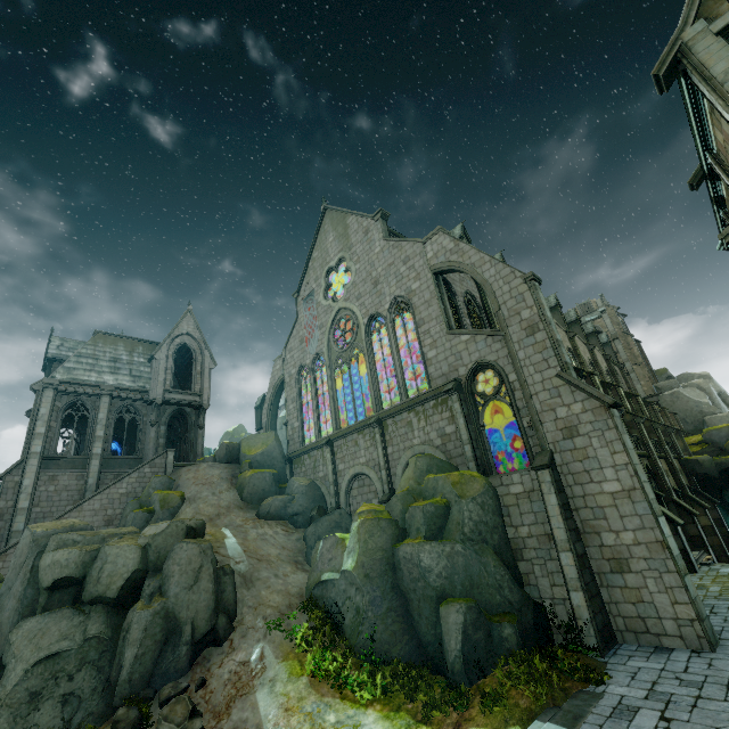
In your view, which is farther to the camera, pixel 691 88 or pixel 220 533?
pixel 220 533

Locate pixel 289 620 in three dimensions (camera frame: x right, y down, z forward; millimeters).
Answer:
(-2946, 10096, 14391)

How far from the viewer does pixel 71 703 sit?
12.1 metres

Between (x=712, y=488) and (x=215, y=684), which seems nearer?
(x=215, y=684)

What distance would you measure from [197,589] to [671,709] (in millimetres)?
14385

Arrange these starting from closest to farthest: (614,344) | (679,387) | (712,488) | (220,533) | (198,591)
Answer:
(198,591) → (220,533) → (712,488) → (679,387) → (614,344)

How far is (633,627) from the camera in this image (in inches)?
470

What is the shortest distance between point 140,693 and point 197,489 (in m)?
12.9

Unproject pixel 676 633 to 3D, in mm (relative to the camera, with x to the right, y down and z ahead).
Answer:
(9562, 8268, 11188)

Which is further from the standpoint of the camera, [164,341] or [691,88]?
[164,341]

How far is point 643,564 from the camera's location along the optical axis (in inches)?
474

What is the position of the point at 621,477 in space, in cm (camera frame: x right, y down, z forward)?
(909, 401, 1291)

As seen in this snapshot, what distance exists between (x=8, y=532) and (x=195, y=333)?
18712mm

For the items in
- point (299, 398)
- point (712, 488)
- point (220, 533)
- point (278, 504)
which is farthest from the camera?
point (712, 488)

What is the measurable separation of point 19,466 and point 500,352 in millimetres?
30178

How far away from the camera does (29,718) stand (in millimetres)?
11664

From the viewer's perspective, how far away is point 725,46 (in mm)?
8961

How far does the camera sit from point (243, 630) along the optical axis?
13.8 m

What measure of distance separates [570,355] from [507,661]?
3203cm

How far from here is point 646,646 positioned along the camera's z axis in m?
11.6

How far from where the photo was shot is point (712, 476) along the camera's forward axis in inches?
1318

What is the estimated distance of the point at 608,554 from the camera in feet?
41.9

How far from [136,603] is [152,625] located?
242 cm
